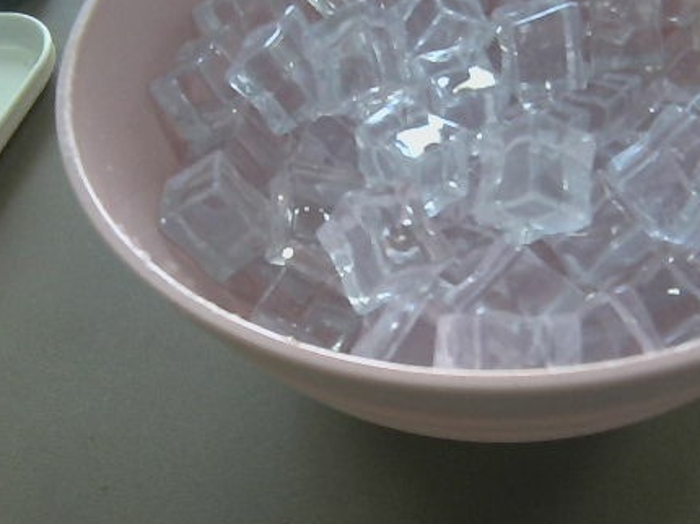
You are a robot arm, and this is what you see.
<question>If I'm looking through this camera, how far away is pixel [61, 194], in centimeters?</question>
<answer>It's about 29.4 centimeters away.</answer>
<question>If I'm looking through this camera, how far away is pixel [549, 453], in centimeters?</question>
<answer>It's about 20.4 centimeters away.</answer>
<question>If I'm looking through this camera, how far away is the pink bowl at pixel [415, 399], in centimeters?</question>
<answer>It's about 12.4 centimeters away.</answer>
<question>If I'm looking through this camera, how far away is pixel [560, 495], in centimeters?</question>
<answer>It's about 19.7 centimeters away.</answer>
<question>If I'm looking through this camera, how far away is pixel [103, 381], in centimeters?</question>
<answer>It's about 24.3 centimeters away.</answer>
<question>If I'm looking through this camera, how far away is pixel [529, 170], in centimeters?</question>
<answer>It's about 17.5 centimeters away.</answer>
